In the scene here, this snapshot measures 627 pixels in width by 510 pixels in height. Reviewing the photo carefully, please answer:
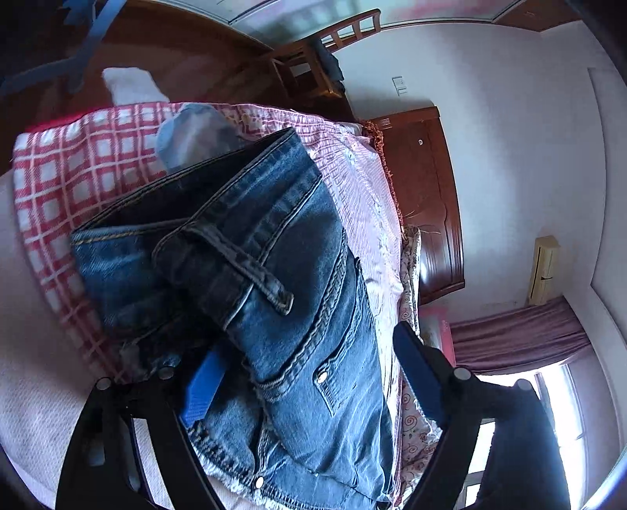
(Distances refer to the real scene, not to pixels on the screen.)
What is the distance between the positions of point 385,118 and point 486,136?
0.911 m

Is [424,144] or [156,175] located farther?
[424,144]

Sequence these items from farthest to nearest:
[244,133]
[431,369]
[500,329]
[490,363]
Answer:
1. [500,329]
2. [490,363]
3. [244,133]
4. [431,369]

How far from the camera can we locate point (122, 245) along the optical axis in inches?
2.72

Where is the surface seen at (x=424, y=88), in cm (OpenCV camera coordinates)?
(85.8, -135.6, 135.8)

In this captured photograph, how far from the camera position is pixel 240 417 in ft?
0.340

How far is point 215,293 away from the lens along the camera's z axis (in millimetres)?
80

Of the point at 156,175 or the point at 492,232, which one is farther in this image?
the point at 492,232

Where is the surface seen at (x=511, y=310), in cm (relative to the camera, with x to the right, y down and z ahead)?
(237.4, 56.1, 212.4)

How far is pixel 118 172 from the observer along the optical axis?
70 mm

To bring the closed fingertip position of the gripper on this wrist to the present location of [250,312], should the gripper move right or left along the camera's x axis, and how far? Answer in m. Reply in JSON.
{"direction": "left", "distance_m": 0.023}

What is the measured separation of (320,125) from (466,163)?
182.5cm

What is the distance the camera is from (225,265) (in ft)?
0.271

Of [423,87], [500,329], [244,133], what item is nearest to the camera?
[244,133]

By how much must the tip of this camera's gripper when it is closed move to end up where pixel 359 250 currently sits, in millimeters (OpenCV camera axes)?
(96, -62, 363)

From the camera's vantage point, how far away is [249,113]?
0.166m

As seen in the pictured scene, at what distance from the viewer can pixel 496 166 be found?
4.934ft

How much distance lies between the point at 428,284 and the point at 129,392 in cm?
242.2

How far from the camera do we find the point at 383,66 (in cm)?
134.0

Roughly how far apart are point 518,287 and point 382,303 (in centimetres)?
246.7

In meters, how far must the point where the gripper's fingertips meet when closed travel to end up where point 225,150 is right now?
0.122

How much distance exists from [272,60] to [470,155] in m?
1.642

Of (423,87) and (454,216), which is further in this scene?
(454,216)

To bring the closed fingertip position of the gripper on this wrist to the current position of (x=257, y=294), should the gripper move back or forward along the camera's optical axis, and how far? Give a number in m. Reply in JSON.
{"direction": "back", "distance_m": 0.044}

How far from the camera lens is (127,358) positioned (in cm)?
6.7

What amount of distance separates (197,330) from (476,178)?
2.227 meters

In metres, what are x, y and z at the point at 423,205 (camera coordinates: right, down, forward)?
(0.905, -0.475, 1.797)
